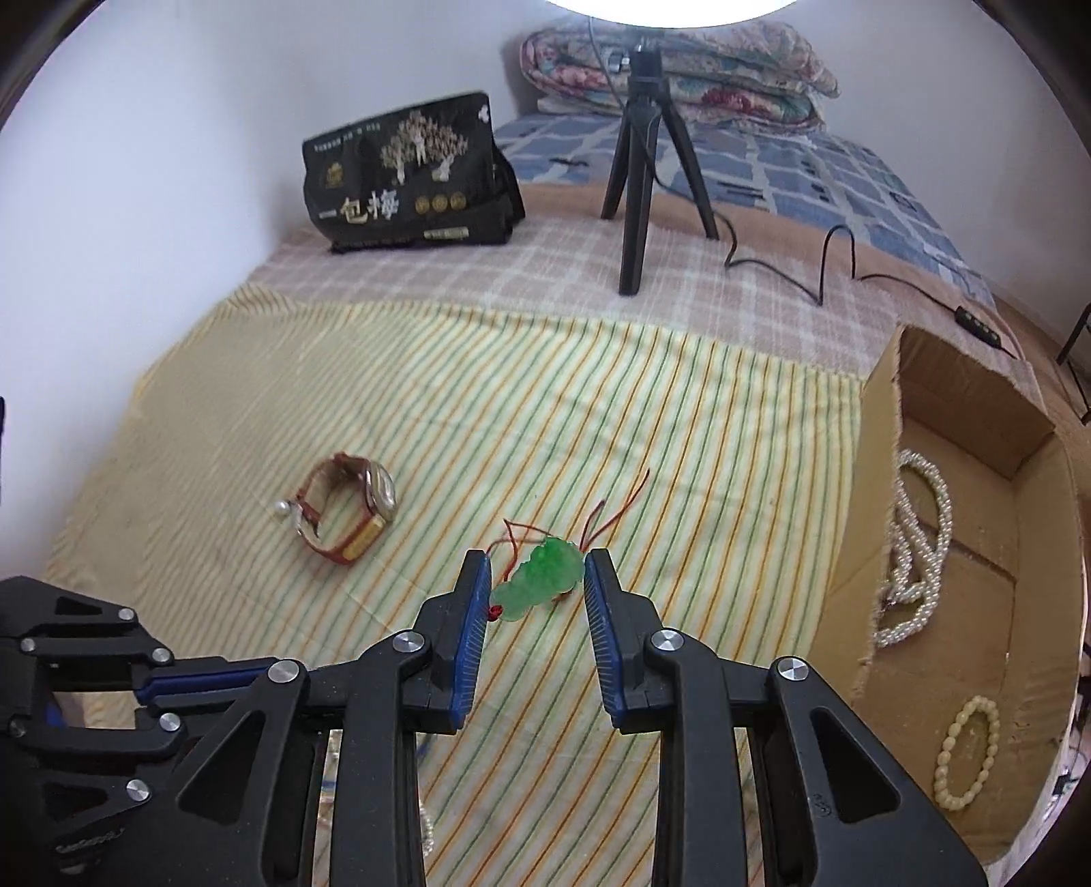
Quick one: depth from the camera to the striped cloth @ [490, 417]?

Looks like 23.5cm.

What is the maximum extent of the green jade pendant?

It measures roughly 3.1cm.

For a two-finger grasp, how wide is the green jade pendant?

I'd put it at 1.4cm.

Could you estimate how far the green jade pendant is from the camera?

It's roughly 11.9cm from the lens.

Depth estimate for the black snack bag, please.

About 32.0cm from the camera.

